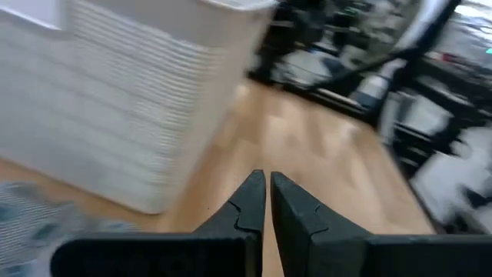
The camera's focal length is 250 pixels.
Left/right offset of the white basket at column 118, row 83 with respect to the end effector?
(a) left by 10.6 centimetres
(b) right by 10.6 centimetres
a
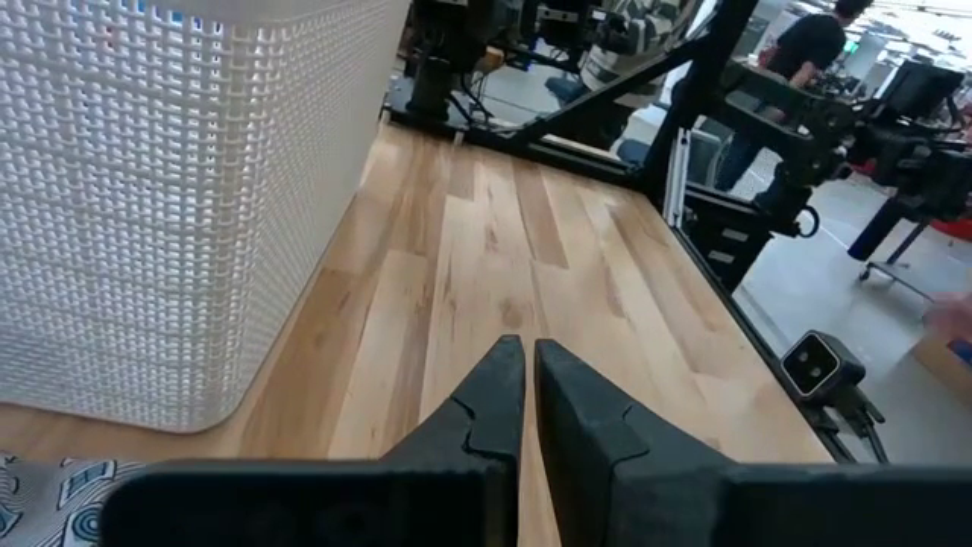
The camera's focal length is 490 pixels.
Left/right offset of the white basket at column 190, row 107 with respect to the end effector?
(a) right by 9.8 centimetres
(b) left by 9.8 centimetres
b
